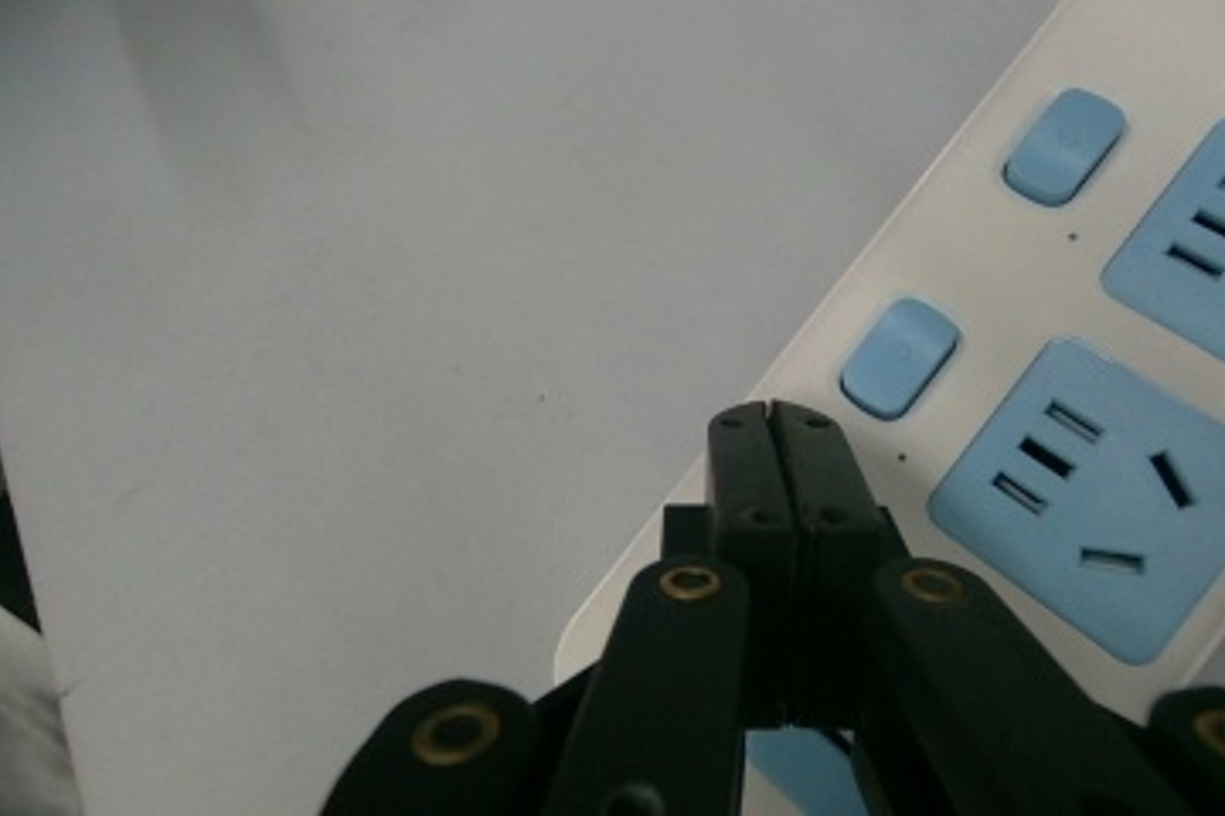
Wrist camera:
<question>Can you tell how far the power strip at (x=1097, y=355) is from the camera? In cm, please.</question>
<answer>The depth is 10.4 cm.</answer>
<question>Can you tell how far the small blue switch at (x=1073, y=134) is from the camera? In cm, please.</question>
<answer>The depth is 11.1 cm.</answer>
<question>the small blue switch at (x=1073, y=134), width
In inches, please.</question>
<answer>That'd be about 0.4 in.</answer>
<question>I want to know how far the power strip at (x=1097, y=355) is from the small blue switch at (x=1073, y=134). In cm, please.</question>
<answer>Close to 3.5 cm.</answer>
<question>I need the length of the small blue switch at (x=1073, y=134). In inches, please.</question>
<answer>My estimate is 0.7 in.</answer>
